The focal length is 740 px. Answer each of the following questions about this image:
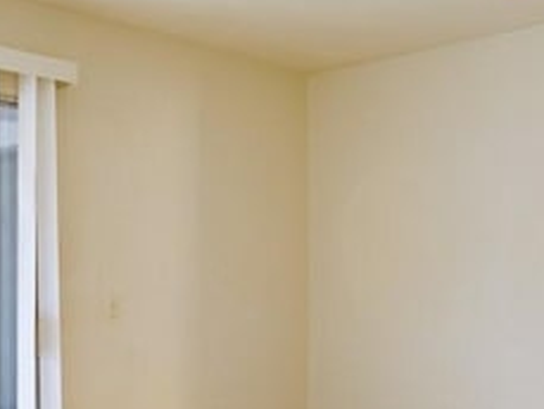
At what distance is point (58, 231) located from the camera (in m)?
3.29

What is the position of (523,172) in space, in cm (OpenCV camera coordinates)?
(126, -15, 405)

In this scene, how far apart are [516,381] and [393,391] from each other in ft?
2.35

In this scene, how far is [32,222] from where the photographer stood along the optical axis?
3198mm

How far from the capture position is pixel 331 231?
15.6 ft

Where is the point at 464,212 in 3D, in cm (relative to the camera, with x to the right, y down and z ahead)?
(102, 6, 424)

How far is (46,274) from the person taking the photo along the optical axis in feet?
10.6

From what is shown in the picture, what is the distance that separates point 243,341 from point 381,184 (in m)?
1.24

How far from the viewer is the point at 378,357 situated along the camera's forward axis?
4.50 meters

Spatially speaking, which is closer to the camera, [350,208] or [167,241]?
[167,241]

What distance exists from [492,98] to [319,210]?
123 centimetres

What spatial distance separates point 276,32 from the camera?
3.99 meters

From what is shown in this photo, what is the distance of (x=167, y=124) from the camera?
3.94 meters

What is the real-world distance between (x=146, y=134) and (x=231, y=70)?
0.79 m

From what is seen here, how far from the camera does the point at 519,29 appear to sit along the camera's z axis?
161 inches

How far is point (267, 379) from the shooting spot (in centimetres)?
447

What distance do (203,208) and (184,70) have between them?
75 centimetres

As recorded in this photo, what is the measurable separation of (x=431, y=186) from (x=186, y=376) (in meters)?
1.74

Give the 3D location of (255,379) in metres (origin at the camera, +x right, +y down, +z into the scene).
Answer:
(-0.11, 1.04, 4.39)
